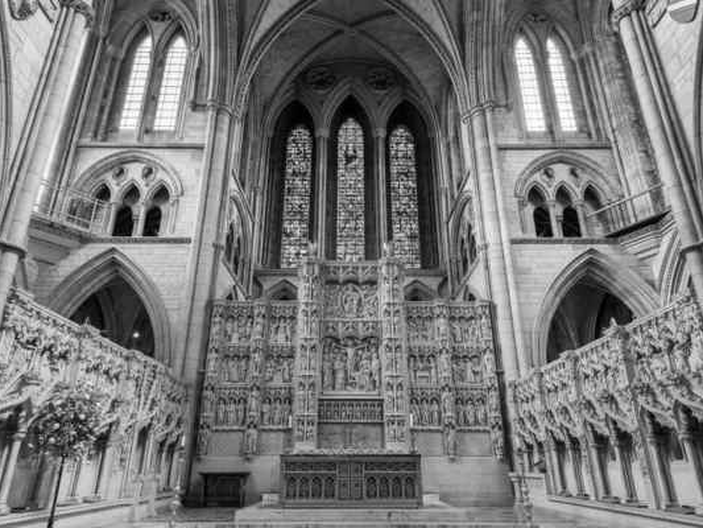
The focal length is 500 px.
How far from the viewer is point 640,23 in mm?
9325

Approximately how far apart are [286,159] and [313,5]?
8.23m

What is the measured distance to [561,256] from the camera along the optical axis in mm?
16417

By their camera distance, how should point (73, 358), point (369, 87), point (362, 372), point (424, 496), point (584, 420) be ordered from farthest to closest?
point (369, 87) → point (362, 372) → point (424, 496) → point (584, 420) → point (73, 358)

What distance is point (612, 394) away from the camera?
968cm

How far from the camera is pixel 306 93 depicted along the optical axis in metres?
28.0

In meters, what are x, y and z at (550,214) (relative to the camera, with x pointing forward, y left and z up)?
(17.68, -6.98, 1.73)

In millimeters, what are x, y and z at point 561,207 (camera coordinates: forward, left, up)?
(18139, -7541, 2014)

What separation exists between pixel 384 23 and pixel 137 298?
57.7 feet

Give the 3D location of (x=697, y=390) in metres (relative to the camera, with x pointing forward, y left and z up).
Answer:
(7.67, -5.25, -1.91)

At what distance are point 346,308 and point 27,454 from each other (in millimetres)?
9991

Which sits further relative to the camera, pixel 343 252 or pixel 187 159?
pixel 343 252

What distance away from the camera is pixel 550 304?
15876 mm

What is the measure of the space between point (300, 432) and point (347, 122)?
19286mm

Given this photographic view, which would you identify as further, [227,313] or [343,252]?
[343,252]

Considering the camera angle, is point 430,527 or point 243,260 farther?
point 243,260

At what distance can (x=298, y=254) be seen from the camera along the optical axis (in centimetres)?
2544

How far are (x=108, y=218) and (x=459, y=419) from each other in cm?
1353

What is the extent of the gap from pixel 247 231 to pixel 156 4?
10.2 m

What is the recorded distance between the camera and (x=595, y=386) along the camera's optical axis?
10.3 meters

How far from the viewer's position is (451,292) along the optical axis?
22.3 m

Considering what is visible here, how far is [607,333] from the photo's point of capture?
9863 mm

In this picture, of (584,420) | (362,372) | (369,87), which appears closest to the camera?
(584,420)
